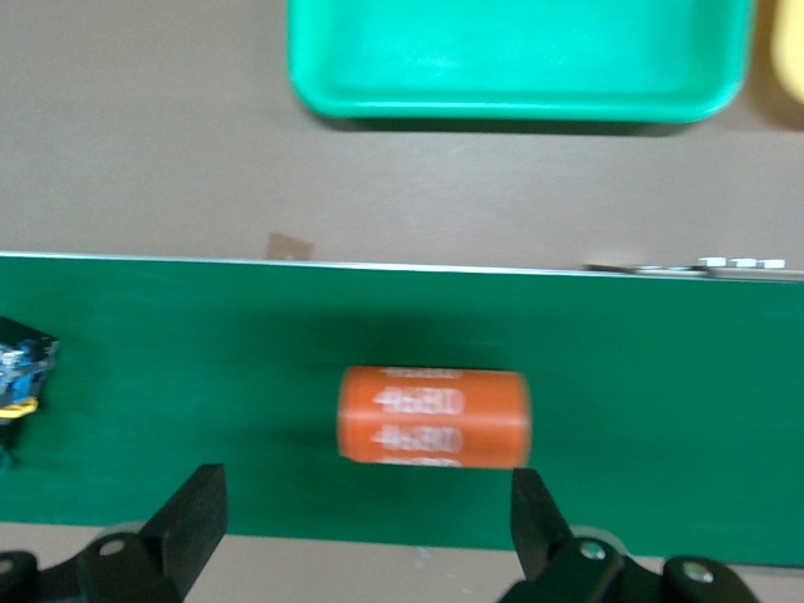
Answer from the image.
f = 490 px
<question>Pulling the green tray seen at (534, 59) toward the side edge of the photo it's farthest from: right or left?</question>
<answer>left</answer>
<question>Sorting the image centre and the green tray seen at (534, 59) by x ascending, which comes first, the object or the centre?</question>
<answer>the centre</answer>
